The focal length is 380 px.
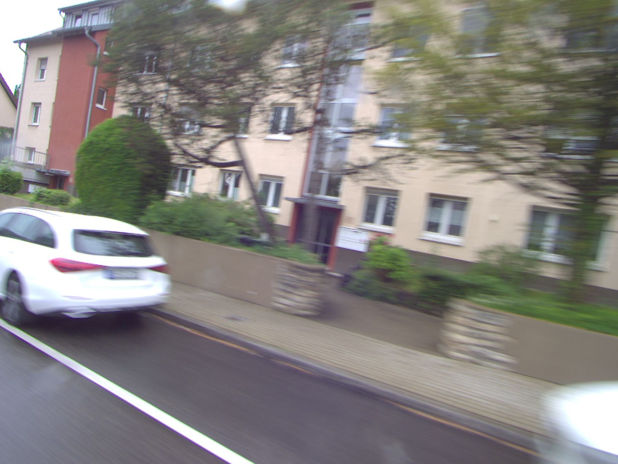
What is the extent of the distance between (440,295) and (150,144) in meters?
7.74

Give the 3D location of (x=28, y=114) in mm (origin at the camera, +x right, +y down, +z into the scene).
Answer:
(-18464, -7416, 24471)

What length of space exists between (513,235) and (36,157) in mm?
26768

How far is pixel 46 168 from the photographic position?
20233 millimetres

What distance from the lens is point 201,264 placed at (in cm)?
812

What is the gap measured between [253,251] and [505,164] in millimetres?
4699

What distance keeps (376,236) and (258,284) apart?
19.9 feet

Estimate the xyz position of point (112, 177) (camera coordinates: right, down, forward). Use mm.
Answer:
(-5135, -1373, 9781)

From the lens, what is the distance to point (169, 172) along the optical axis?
33.5 feet

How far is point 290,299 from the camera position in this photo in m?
6.87

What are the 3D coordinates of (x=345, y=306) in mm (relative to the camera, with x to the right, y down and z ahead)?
(758, 1539, 8128)

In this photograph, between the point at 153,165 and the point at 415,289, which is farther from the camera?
the point at 415,289

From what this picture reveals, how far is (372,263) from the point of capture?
1036 centimetres

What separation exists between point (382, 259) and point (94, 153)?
8.18 metres

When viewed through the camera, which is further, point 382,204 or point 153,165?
point 382,204

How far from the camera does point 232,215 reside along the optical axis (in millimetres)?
12062

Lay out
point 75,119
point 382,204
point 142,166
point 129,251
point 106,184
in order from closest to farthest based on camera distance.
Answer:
point 129,251
point 142,166
point 106,184
point 382,204
point 75,119

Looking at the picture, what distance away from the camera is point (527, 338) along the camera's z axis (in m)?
5.00

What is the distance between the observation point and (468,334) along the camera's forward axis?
17.5 ft

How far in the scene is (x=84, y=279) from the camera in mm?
4525

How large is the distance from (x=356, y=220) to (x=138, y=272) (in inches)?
366

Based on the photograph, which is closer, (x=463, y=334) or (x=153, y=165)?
(x=463, y=334)

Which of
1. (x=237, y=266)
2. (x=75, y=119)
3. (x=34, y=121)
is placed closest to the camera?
(x=237, y=266)
